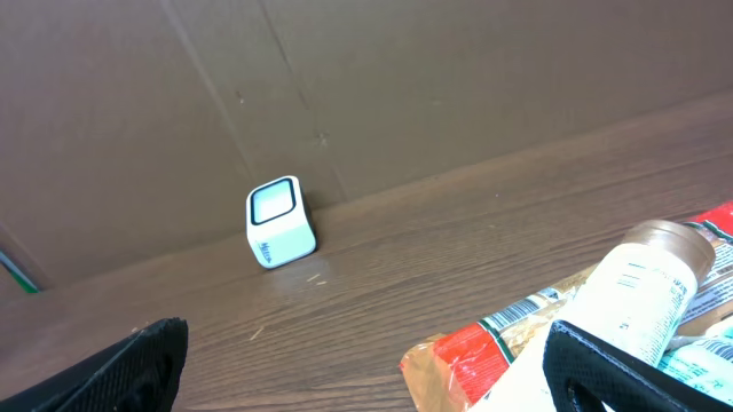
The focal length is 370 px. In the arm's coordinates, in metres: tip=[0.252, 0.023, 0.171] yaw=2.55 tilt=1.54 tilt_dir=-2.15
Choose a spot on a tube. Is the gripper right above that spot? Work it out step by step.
Tube: at (641, 280)
Where the gripper would land: below the picture
Offset right in the picture ≈ 0.133 m
Offset up in the picture ≈ 0.110 m
Picture right, in the arm's axes = (cos(yaw), sin(yaw)) = (cos(2.55), sin(2.55)) = (-0.830, 0.558)
Picture up, in the arm's axes = (-sin(yaw), cos(yaw)) = (-0.558, -0.830)
Move = offset right × picture right + offset up × picture up = 0.133 × (-0.830, 0.558) + 0.110 × (-0.558, -0.830) = (-0.172, -0.017) m
Goal = tip + move = (0.252, 0.023) + (-0.172, -0.017) = (0.080, 0.006) m
Length of the move = √((-0.172)² + (-0.017)²) = 0.173 m
Lined up (within 0.02 m)? 0.173 ≥ 0.02, so no
